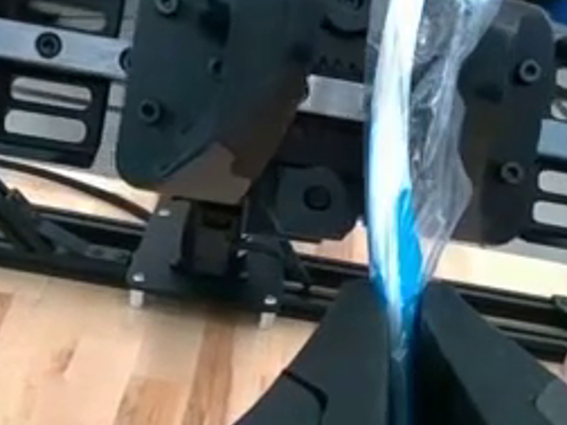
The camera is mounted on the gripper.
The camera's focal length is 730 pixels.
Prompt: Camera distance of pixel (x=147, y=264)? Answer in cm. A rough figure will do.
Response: 61

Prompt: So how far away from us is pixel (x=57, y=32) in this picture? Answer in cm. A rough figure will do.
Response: 18

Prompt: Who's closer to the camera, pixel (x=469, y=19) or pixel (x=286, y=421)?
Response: pixel (x=286, y=421)

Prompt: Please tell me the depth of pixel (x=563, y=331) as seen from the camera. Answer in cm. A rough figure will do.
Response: 66

